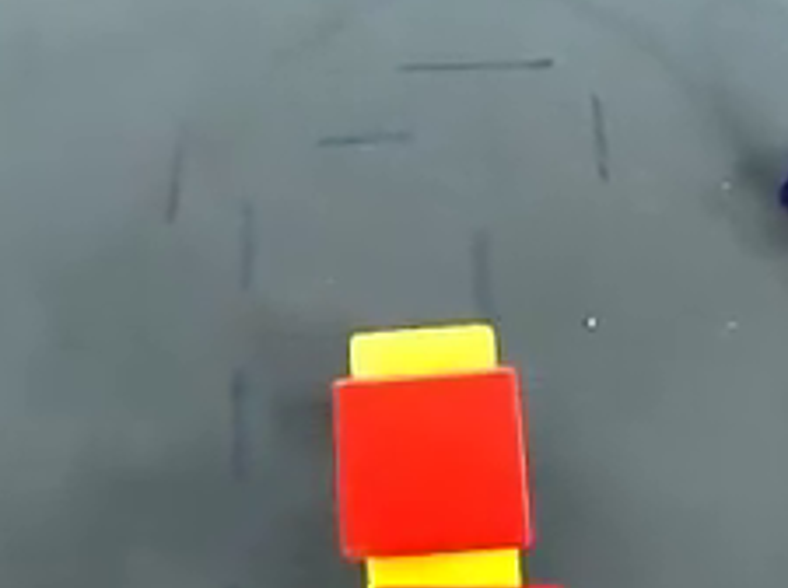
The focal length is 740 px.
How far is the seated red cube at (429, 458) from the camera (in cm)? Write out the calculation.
Physical size ≈ 3.0 cm
Endpoints: (423, 371), (437, 556)
Size in the image = √((437 − 423)² + (556 − 371)²) = 186 px
Depth = focal length × physical size ÷ size in the image = 740 × 3.0 ÷ 186 = 11.9 cm
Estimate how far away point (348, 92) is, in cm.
27.0
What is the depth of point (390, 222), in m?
0.256
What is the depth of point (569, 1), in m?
0.280
